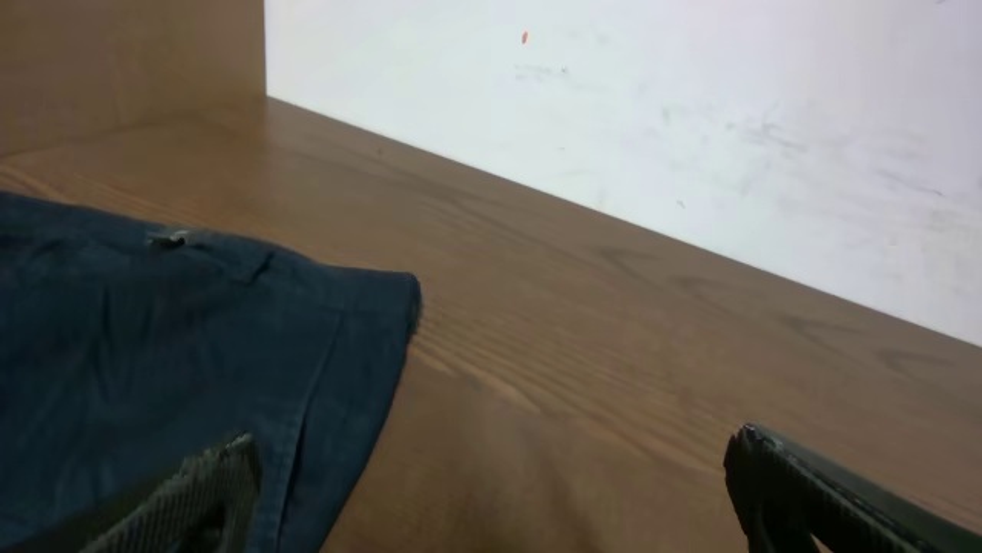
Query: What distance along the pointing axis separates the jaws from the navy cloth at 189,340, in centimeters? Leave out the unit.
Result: 17.7
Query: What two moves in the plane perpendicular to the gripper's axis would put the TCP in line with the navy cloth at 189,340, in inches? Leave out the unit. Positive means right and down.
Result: -7.2, 3.6
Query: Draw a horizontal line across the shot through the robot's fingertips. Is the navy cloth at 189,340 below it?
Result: no
